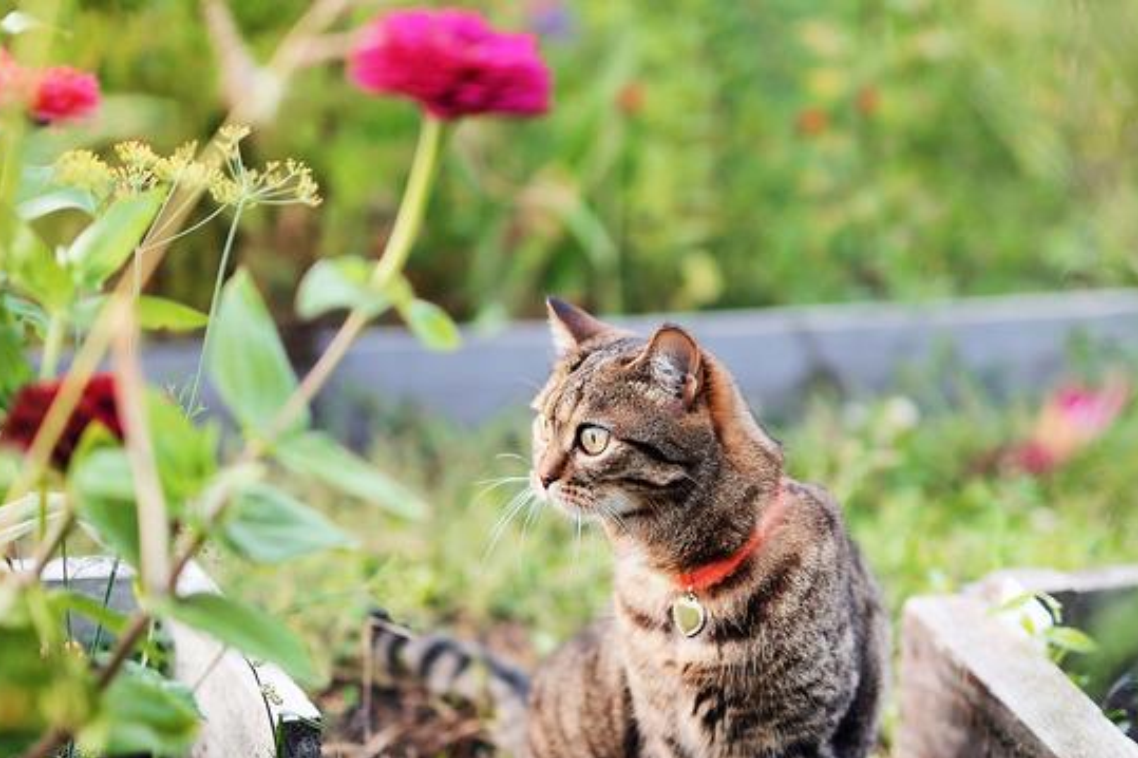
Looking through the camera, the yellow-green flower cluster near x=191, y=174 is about 0.98 metres away.
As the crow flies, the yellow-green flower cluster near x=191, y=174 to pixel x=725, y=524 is 0.42 metres.
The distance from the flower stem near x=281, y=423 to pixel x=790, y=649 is 0.48 metres.
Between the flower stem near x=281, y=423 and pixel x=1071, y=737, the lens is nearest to the flower stem near x=281, y=423.
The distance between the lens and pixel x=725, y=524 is 1.29 metres.
